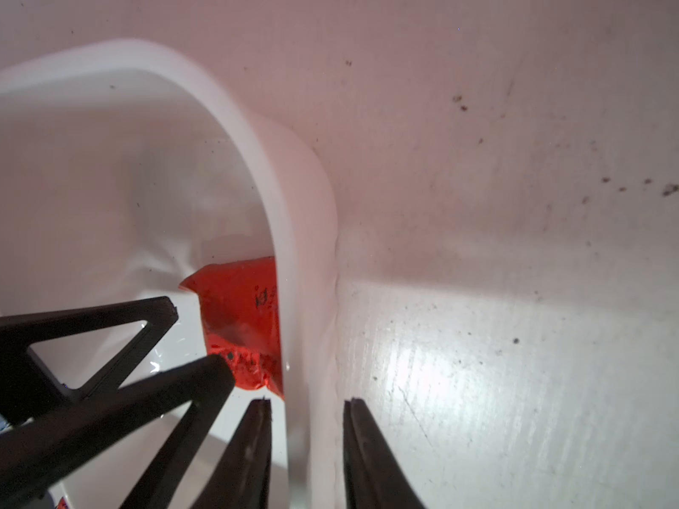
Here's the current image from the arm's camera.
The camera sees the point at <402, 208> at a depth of 11.6cm.
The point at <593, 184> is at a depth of 9.7cm.
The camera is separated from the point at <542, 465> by 12.5cm.
